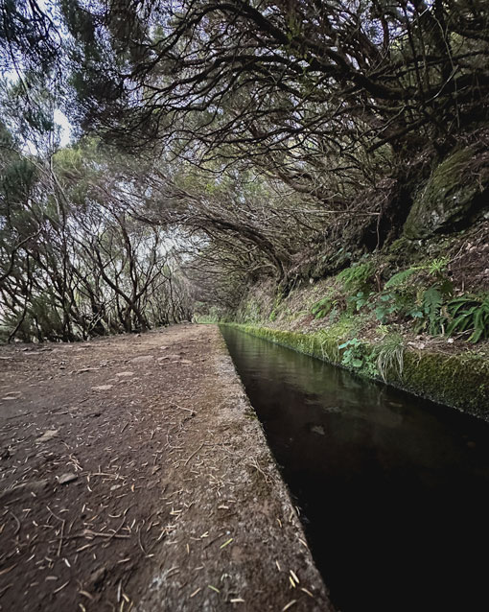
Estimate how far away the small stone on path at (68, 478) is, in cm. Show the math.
Edges: (57, 482), (77, 474)
Physical span ≈ 7.8 cm
Span in pixels = √((77 − 57)² + (482 − 474)²) = 22 px
Focal length ≈ 240 px
Depth = focal length × physical span ÷ span in pixels = 240 × 7.8 ÷ 22 = 85.1 cm
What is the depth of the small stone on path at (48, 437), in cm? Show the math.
Edges: (36, 441), (58, 430)
Physical span ≈ 12.0 cm
Span in pixels = √((58 − 36)² + (441 − 430)²) = 25 px
Depth = focal length × physical span ÷ span in pixels = 240 × 12.0 ÷ 25 = 115.2 cm
